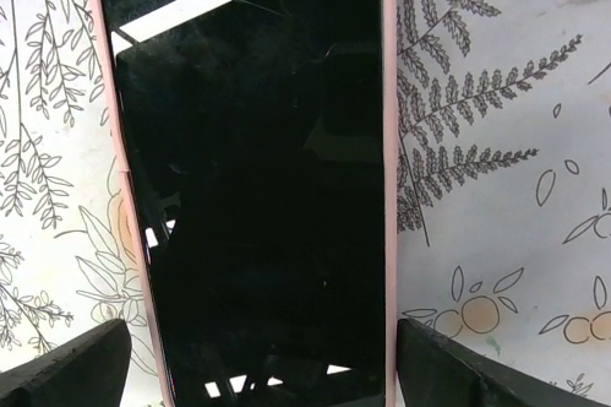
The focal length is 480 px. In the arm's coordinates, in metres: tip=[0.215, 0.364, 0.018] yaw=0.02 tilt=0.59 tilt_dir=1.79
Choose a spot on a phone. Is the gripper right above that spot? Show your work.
Phone: pixel (258, 180)
Going straight down, the gripper lands at: (257, 333)
Error right in the picture ≈ 0.002 m
Error up in the picture ≈ 0.047 m
Picture right, in the arm's axes = (cos(yaw), sin(yaw)) = (cos(0.02), sin(0.02)) = (1.000, 0.020)
Picture up, in the arm's axes = (-sin(yaw), cos(yaw)) = (-0.020, 1.000)
Move = error right · picture right + error up · picture up = 0.002 · (1.000, 0.020) + 0.047 · (-0.020, 1.000) = (0.001, 0.047) m
Target = tip + move = (0.215, 0.364) + (0.001, 0.047) = (0.216, 0.411) m
Length of the move = √(0.001² + 0.047²) = 0.047 m
Lined up (within 0.02 m)? 0.047 ≥ 0.02, so no
